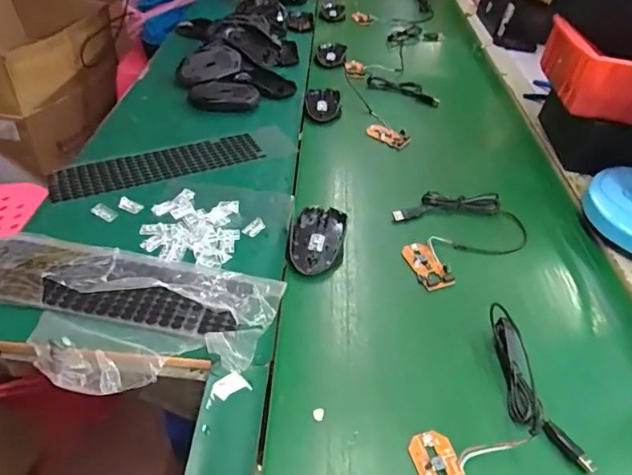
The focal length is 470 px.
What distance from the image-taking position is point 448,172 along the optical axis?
875 millimetres

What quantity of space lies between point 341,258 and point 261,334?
139 millimetres

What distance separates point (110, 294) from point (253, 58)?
54.5 centimetres

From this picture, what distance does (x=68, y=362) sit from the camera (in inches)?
15.89

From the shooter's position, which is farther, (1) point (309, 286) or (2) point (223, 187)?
(2) point (223, 187)

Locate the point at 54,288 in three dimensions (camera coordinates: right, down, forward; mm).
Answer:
(-253, 49, 450)

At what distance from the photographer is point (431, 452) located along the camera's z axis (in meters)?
0.377

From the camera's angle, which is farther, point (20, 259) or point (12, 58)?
point (12, 58)

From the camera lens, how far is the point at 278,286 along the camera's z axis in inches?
18.79

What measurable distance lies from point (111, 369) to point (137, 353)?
0.025 meters

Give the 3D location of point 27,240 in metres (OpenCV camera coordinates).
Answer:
(-0.313, 0.003, 0.504)

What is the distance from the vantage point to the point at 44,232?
1.733ft

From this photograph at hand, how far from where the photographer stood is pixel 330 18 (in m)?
1.219

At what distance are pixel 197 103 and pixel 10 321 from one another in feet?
1.431

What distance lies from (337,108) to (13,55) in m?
0.972

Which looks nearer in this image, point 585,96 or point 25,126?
point 585,96

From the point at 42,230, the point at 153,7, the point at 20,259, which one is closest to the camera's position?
the point at 20,259

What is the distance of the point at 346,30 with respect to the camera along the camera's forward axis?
118.8 cm

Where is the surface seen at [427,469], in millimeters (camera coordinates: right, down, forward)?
(88, 183, 367)

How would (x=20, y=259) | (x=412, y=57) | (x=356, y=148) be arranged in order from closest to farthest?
(x=20, y=259) → (x=356, y=148) → (x=412, y=57)

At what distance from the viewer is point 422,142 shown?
89.5cm

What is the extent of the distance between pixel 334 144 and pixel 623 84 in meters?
0.416

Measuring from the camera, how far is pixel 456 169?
903 millimetres
